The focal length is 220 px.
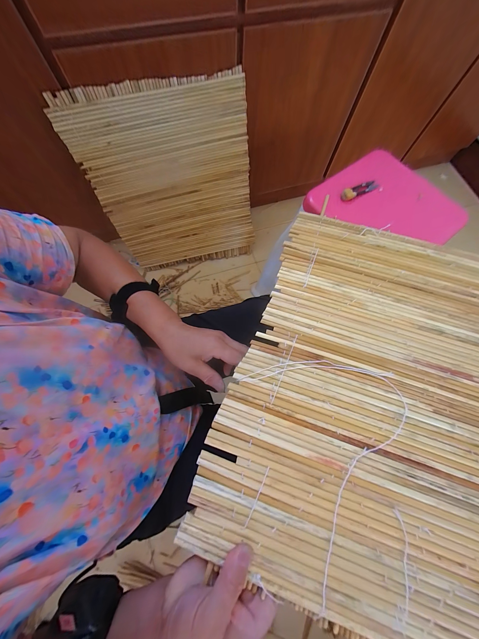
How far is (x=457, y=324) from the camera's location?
0.275m

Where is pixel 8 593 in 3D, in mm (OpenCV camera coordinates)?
(-164, 194, 158)

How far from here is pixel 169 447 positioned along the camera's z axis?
34.1 cm

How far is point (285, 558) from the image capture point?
0.645ft

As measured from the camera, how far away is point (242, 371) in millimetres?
253

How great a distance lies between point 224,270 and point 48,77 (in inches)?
24.58

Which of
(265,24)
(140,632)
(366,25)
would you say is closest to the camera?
(140,632)

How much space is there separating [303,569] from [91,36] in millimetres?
837

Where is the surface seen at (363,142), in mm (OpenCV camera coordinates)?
(501, -717, 902)

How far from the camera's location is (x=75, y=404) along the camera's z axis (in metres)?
0.226

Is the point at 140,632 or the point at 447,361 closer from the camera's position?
the point at 140,632

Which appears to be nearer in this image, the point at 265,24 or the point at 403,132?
the point at 265,24

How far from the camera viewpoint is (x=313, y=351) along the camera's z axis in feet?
0.862

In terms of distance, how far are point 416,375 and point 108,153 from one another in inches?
30.42

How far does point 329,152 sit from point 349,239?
0.723m

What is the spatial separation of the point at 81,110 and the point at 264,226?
2.190 feet

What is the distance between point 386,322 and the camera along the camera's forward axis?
0.275 metres

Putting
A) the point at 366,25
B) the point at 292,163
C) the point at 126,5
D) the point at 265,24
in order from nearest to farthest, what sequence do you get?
the point at 126,5 → the point at 265,24 → the point at 366,25 → the point at 292,163

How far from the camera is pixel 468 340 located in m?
0.268

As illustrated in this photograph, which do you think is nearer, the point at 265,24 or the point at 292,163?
the point at 265,24

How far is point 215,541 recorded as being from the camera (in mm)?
203

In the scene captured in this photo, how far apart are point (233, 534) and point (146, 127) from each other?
30.64 inches

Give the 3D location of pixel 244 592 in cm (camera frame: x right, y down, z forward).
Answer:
(0.4, 24.2, 19.8)
